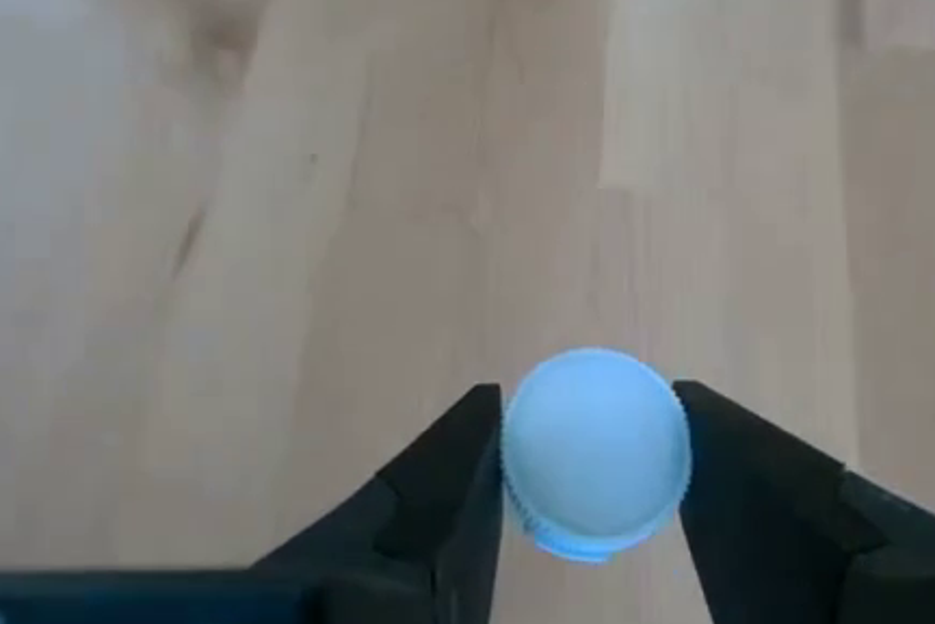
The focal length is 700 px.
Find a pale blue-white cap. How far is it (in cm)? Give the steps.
Location: (594, 427)
Edges: (550, 361), (640, 541)
Size in pixels = sqrt((640 - 550)^2 + (541 - 361)^2) = 201 px
Actual size: about 2.7 cm
Distance = focal length * actual size / size in pixels = 700 * 2.7 / 201 = 9.4 cm
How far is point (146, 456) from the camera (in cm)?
22.6
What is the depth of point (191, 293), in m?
0.25
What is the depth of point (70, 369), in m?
0.24
